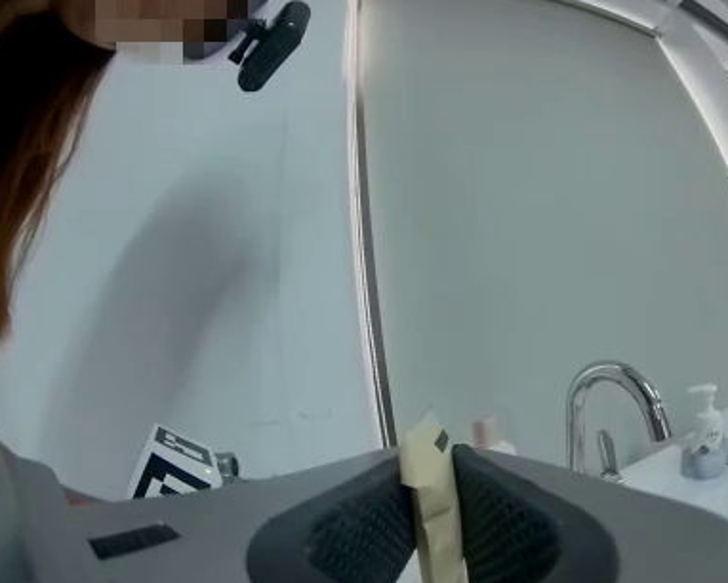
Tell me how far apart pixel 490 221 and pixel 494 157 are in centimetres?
19.4

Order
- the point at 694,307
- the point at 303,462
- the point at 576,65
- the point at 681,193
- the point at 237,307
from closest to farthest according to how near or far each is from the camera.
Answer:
the point at 303,462 → the point at 237,307 → the point at 694,307 → the point at 681,193 → the point at 576,65

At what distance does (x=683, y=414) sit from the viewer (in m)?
0.44

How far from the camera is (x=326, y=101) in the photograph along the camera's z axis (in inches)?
19.24

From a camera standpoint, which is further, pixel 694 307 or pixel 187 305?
pixel 694 307

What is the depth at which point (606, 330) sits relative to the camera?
0.53 metres

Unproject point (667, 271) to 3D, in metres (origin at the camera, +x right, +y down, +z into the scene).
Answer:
(0.862, -0.067, 0.540)

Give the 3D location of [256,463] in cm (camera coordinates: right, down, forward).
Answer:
(-16.2, 23.9, 37.6)

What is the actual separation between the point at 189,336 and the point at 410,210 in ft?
1.59

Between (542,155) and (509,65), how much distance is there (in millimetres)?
387

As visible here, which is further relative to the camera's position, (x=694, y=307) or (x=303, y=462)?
(x=694, y=307)

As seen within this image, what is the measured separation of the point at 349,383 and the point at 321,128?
420 mm

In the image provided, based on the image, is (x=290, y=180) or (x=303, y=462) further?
(x=290, y=180)

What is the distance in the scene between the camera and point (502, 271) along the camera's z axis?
1.889 feet

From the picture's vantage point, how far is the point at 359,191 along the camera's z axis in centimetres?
64.5

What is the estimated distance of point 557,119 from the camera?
667 mm

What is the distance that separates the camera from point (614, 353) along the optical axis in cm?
51.0

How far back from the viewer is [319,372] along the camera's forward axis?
0.39 m

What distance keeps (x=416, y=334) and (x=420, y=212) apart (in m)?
0.27

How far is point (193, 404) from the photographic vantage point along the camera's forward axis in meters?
0.40

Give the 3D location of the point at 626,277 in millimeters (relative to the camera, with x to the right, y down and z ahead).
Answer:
(669, -43, 549)

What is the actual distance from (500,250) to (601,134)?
0.60 m

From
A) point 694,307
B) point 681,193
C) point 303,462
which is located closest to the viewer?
point 303,462
